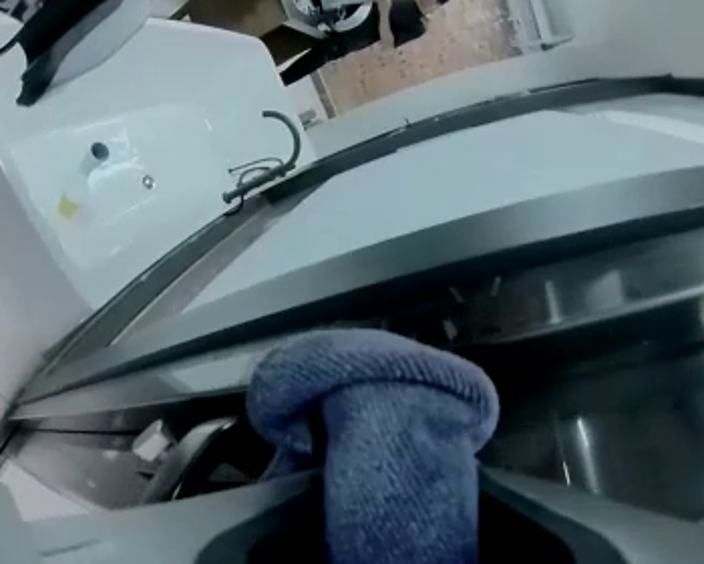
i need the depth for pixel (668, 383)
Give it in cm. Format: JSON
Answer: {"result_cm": 8.0}
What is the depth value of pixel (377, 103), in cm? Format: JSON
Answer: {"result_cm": 226.7}
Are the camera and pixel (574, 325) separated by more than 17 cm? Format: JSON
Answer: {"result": false}
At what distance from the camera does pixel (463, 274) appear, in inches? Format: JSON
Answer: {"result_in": 6.0}
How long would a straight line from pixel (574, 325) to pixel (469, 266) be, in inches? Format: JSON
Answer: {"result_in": 2.5}
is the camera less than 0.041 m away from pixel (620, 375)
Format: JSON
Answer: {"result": false}
